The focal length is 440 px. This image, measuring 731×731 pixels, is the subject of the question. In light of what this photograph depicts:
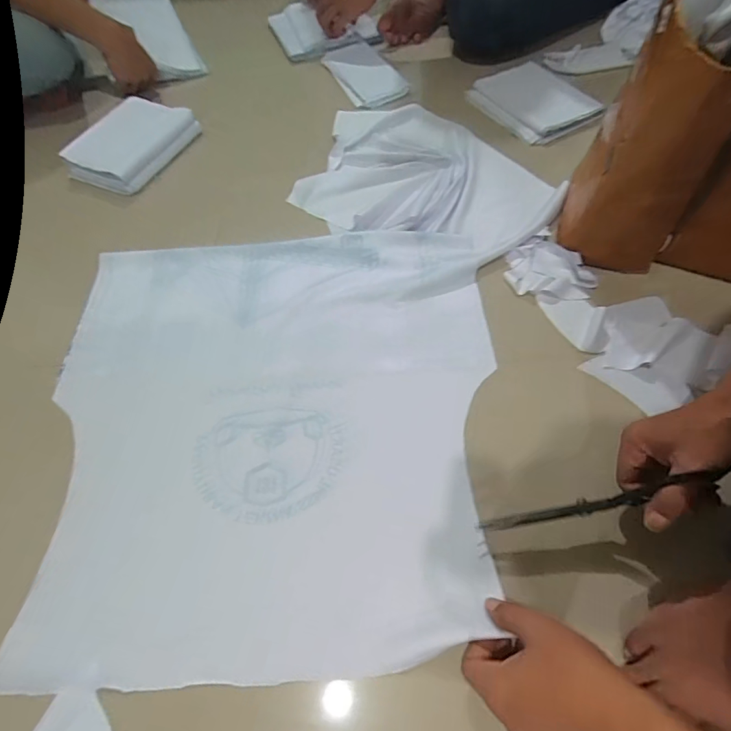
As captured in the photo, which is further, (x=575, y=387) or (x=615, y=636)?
(x=575, y=387)

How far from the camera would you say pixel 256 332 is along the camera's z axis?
611 mm

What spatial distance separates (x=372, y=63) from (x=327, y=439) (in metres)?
0.82

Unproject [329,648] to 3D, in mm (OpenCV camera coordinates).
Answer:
(-34, 267, 417)

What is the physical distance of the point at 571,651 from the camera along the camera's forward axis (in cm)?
31.4

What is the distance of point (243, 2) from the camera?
1.02 meters

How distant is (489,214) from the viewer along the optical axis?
687 mm

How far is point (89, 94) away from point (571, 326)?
1.08 metres

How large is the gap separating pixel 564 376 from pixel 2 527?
0.74 meters

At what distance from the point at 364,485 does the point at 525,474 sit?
0.595ft

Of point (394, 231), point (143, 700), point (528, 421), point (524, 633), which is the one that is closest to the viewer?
point (524, 633)

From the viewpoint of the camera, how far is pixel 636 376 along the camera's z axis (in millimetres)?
544

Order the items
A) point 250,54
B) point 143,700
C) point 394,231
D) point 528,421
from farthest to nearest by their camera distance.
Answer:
1. point 250,54
2. point 394,231
3. point 528,421
4. point 143,700

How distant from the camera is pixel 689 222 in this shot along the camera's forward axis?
55.8 cm

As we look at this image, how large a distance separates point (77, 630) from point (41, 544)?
21.6cm

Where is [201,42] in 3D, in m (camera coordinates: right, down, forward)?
(-0.352, -0.692, 0.948)

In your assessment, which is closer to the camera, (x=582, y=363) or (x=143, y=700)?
(x=143, y=700)

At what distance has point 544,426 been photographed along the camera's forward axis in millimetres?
525

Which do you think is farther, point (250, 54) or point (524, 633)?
point (250, 54)

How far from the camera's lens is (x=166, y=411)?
55.3 cm

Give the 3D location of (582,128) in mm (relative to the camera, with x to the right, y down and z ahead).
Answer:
(386, -422, 788)

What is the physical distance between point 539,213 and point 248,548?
24.53 inches

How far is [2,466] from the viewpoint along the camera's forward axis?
596 mm
